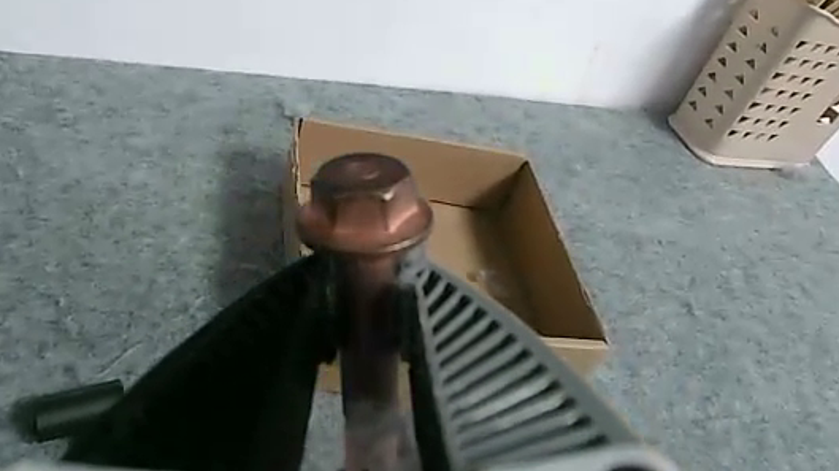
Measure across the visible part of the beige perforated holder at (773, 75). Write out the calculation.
Real span ≈ 15.5 cm
Opposite edges: (734, 166), (830, 14)
Span in pixels = √((830 − 734)² + (166 − 14)²) = 180 px
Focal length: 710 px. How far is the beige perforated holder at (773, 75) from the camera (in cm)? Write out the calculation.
Depth = focal length × real span ÷ span in pixels = 710 × 15.5 ÷ 180 = 61.1 cm
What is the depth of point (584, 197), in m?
0.545
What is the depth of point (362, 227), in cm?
10.0
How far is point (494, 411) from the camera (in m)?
0.084
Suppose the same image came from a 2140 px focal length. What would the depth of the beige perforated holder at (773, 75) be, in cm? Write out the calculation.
Depth = focal length × real span ÷ span in pixels = 2140 × 15.5 ÷ 180 = 184.3 cm
